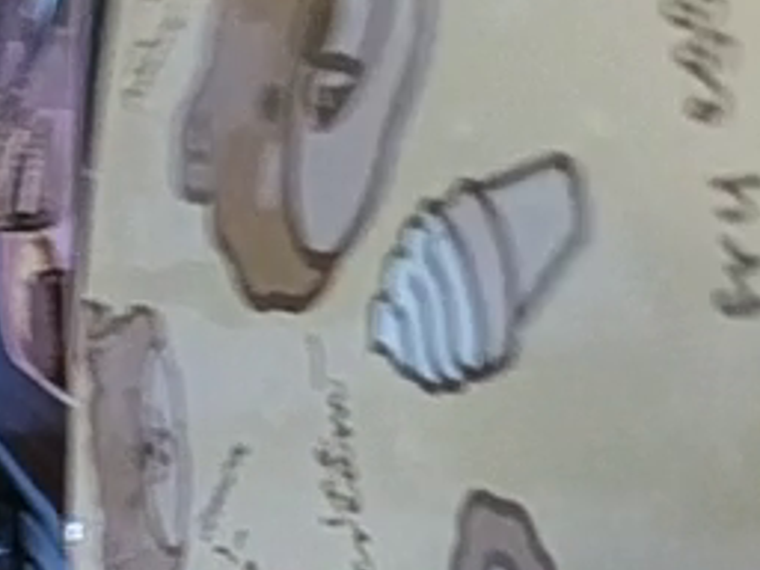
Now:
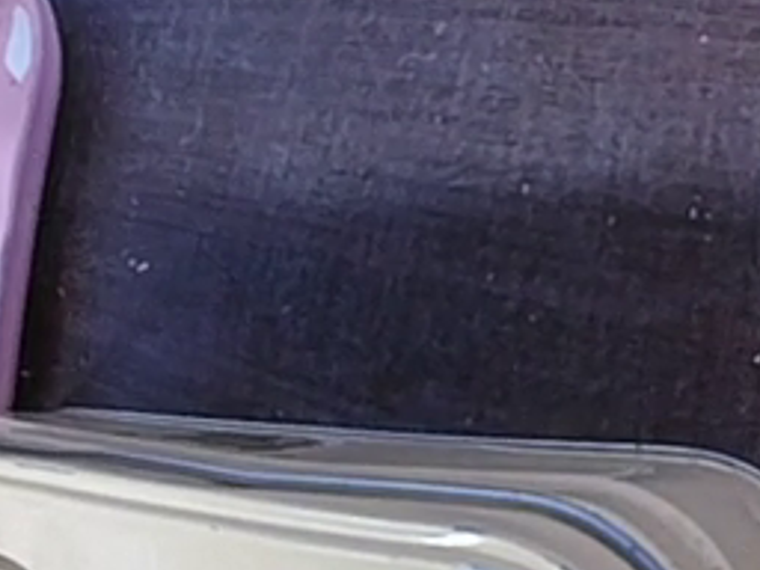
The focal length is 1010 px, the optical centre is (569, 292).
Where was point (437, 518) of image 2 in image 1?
out of view
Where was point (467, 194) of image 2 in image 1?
out of view
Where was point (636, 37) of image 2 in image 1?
out of view
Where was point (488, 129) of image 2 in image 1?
out of view
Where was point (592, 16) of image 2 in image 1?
out of view
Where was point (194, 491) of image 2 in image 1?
out of view
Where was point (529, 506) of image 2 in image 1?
out of view
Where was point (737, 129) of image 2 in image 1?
out of view
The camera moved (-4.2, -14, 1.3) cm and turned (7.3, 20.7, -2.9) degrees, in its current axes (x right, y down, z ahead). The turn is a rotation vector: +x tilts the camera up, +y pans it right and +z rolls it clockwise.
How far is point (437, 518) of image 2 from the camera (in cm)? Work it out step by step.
Same point in image 1: out of view, so can't triangulate
Estimated depth: about 9.4 cm
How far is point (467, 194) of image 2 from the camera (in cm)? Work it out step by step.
Same point in image 1: out of view, so can't triangulate
Estimated depth: about 17.2 cm
